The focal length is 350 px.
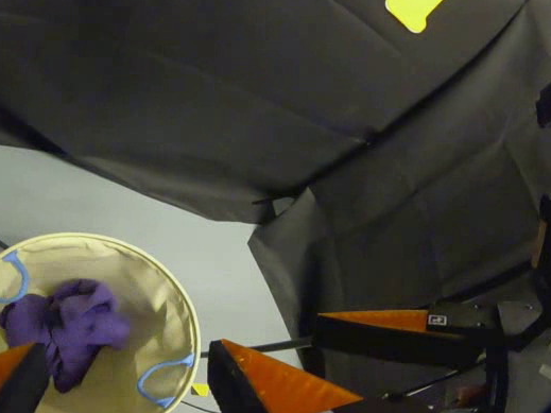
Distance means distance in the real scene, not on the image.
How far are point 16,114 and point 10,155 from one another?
9.67 inches

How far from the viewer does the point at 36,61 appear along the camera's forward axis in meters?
0.54

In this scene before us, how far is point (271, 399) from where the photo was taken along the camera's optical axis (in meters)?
0.10

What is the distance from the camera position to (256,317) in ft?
3.73

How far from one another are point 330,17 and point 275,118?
317 mm

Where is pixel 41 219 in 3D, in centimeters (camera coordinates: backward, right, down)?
(-80.9, -66.7, 5.0)

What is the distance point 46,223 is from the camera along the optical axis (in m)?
0.81

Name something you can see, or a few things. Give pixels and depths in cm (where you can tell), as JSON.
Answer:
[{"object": "clothes", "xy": [66, 328]}, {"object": "grey floor", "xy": [87, 191], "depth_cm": 92.0}, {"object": "hamper", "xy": [164, 312]}]

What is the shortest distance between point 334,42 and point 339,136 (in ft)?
0.98

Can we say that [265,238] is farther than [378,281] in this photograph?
Yes

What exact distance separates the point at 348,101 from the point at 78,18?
65.0 centimetres

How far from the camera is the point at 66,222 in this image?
0.85 meters

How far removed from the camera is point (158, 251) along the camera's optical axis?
995mm

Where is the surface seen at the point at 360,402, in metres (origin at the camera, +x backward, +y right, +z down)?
(-0.093, 0.037, 0.070)

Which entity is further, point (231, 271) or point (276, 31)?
point (231, 271)

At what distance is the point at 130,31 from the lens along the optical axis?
0.55 metres

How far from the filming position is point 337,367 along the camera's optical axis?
1.16 meters

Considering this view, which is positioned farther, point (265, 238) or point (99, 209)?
point (265, 238)
